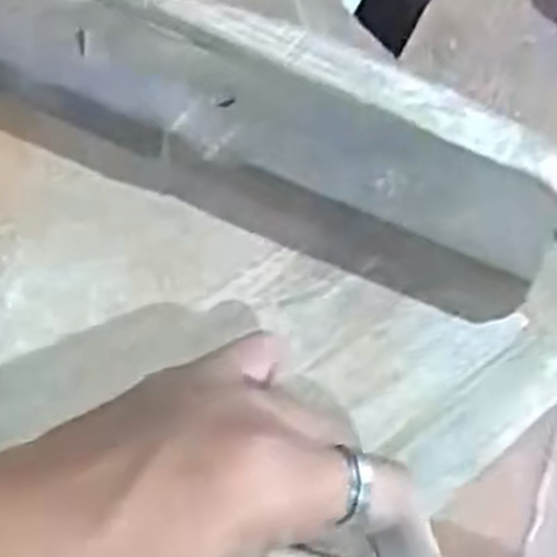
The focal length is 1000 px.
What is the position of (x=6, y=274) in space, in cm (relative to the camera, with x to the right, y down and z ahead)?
(-9.7, -0.1, 35.9)

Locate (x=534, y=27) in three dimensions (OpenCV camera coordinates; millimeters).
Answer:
(129, -126, 498)

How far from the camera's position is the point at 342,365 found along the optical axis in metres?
0.344

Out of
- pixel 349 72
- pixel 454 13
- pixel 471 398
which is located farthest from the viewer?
pixel 454 13

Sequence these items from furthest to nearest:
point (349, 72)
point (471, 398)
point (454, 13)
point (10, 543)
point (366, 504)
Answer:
point (454, 13)
point (349, 72)
point (471, 398)
point (366, 504)
point (10, 543)

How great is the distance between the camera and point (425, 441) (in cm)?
33.5

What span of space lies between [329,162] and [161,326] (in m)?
0.085

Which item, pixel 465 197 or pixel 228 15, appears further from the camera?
pixel 228 15

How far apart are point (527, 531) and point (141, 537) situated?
0.151m

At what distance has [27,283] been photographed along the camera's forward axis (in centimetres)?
35.7

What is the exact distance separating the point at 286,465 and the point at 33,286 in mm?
140

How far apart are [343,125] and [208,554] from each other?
0.183 meters

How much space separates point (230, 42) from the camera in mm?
397

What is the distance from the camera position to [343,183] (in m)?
0.361

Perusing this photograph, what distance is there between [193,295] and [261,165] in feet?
0.174

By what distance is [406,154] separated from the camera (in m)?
0.371

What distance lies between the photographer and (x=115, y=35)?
15.52 inches

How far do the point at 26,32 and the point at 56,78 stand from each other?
0.032 meters

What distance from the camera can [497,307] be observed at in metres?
0.357

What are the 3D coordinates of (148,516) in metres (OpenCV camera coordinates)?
(-0.032, 0.057, 0.249)

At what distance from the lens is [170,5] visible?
40.6cm

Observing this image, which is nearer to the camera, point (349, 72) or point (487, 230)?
point (487, 230)

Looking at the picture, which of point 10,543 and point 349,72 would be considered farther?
point 349,72
